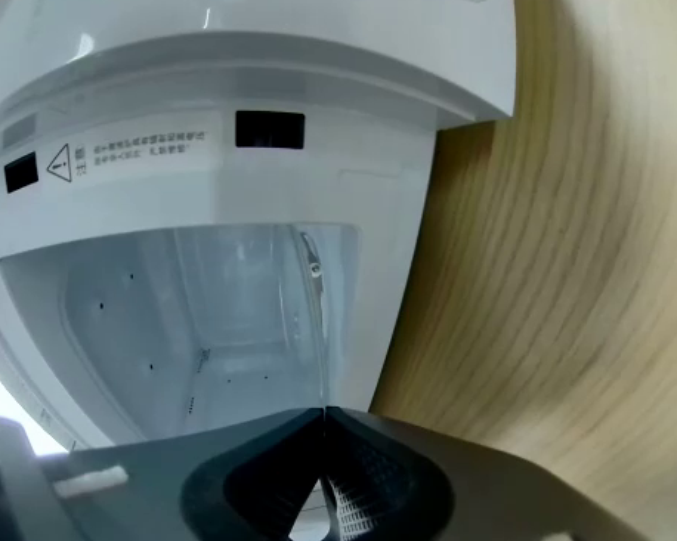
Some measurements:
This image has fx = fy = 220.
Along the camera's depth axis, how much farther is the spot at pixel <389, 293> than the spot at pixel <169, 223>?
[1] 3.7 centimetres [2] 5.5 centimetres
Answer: 1
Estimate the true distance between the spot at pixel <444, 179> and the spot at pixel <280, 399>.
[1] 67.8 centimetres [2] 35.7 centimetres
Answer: 2
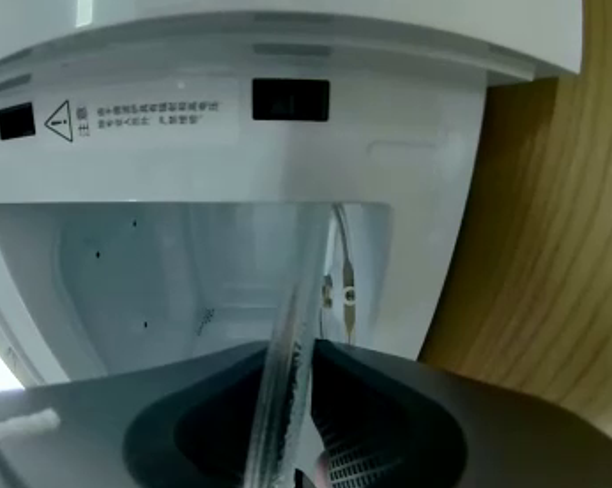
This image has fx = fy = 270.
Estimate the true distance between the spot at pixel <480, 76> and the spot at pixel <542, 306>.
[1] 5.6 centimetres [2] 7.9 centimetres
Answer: 2
